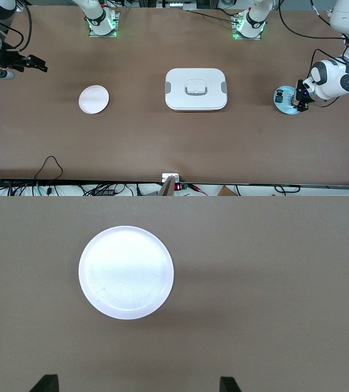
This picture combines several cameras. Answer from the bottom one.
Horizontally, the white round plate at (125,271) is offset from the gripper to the left.
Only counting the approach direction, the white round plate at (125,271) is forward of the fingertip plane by 0.388 meters.
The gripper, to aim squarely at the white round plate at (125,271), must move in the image up.
